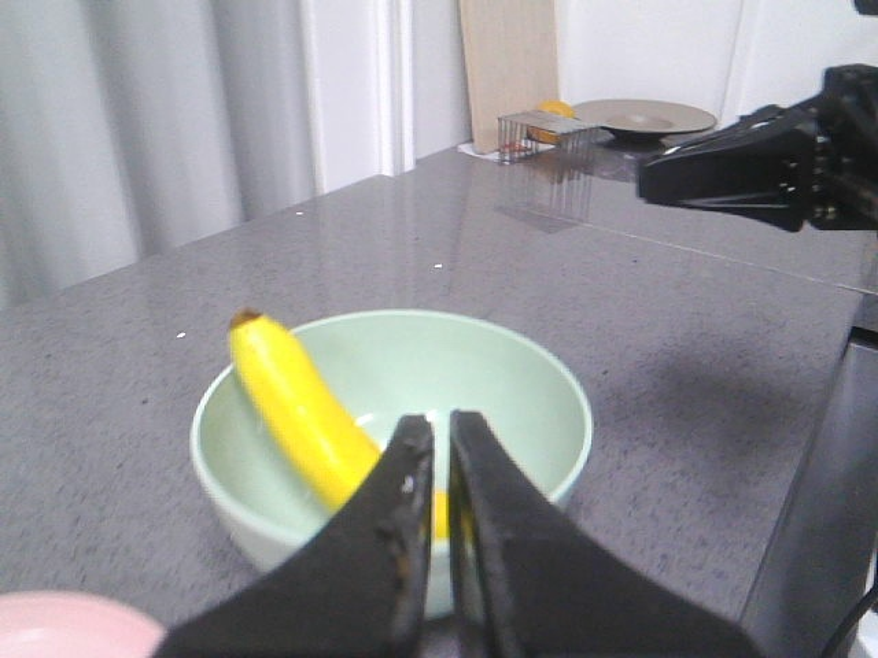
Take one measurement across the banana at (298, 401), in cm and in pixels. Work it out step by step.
Real span ≈ 3.6 cm
Edges: (267, 425), (324, 383)
Span in the image = √((324 - 267)² + (425 - 383)²) = 71 px
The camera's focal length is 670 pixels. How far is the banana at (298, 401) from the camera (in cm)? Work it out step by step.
Distance from the camera = focal length · real span / span in the image = 670 · 3.6 / 71 = 34.0 cm
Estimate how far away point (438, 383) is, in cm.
42.9
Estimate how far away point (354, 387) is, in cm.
43.0
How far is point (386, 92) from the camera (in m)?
0.910
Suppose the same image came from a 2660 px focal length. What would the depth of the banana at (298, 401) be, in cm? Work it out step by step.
Distance from the camera = focal length · real span / span in the image = 2660 · 3.6 / 71 = 134.9 cm
